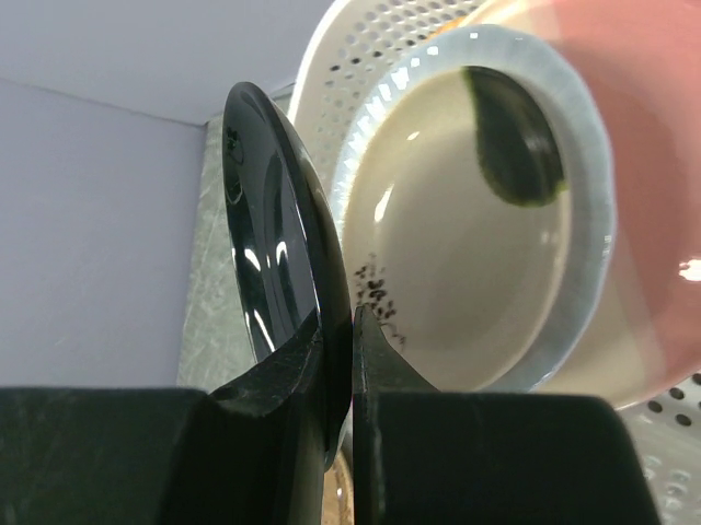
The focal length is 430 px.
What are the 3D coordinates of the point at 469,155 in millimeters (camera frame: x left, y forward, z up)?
(-47, 183, 45)

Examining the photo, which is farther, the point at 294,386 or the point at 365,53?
the point at 365,53

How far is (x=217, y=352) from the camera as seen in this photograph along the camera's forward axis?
24.73 inches

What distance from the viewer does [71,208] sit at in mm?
654

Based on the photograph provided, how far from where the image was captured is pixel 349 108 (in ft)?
1.096

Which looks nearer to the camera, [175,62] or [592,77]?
[592,77]

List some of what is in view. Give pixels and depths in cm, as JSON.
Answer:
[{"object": "pink plate", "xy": [646, 219], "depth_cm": 16.2}, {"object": "bin", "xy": [372, 66], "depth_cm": 32.6}, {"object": "pale blue-cream plate", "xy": [471, 219], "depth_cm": 18.2}, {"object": "black plate", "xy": [274, 252], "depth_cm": 21.0}]

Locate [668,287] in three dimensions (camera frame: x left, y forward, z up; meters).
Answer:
(-0.113, 0.155, -0.010)

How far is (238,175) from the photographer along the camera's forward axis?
0.211 m

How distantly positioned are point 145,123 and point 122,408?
2.571 ft

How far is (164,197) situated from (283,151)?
0.684m

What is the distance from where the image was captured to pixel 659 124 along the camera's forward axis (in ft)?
0.524

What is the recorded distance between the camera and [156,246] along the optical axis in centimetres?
73.7

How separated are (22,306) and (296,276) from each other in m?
0.650

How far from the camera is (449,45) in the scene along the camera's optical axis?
193mm

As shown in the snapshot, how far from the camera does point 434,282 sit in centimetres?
20.0

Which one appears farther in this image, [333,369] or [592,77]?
[592,77]

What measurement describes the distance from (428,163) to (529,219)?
62mm
